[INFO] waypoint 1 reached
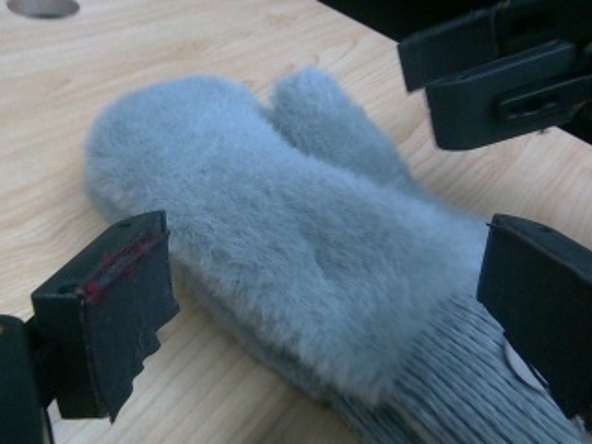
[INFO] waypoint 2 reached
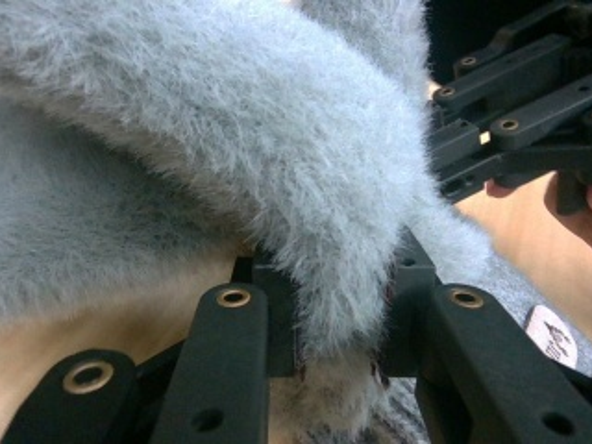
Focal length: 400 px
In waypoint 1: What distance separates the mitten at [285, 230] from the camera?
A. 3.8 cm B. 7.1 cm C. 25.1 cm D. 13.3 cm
D.

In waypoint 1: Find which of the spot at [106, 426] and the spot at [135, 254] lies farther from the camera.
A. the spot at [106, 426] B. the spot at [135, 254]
A.

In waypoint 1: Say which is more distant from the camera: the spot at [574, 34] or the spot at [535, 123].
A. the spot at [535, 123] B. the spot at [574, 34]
B.

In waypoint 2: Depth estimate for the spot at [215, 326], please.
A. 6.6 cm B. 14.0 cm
A.

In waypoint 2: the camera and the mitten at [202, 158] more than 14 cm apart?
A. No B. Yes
A.

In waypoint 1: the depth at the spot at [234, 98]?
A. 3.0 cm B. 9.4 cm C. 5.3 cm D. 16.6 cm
D.

